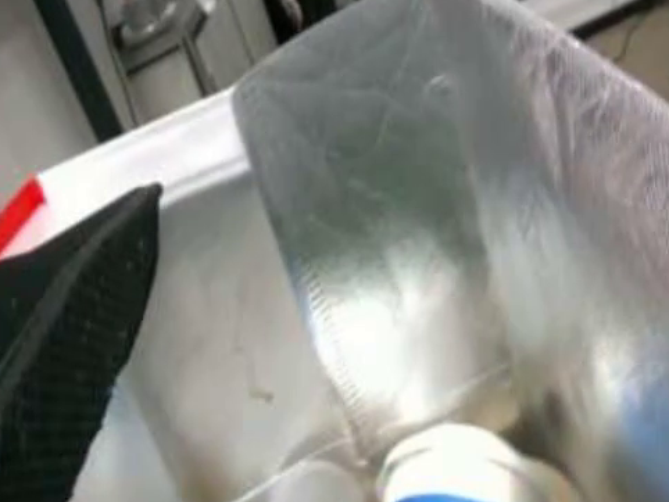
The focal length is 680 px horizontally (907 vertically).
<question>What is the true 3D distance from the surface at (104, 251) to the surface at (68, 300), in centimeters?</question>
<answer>1.1 cm</answer>
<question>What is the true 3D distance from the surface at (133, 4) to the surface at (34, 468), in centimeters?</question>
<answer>182.8 cm</answer>
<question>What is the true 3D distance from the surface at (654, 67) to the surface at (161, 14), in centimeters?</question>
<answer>170.0 cm</answer>
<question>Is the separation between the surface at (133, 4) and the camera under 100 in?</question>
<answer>yes</answer>
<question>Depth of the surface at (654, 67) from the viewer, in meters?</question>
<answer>2.324 m</answer>
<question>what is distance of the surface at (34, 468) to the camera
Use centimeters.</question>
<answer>8.5 cm</answer>
